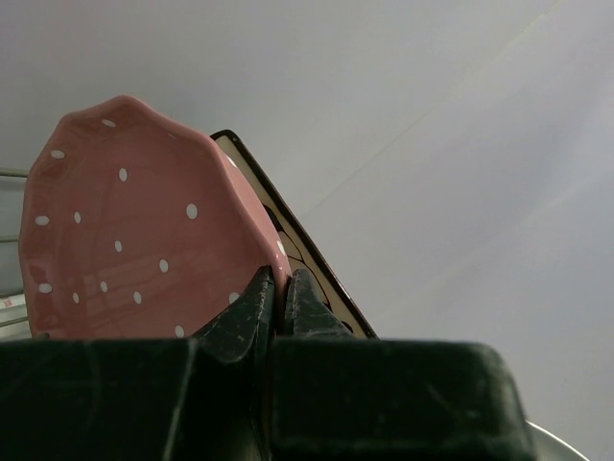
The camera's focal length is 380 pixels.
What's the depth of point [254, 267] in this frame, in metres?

~0.157 m.

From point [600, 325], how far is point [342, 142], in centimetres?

~50.0 cm.

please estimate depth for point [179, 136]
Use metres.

~0.175 m.

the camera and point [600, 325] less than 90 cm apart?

Yes.

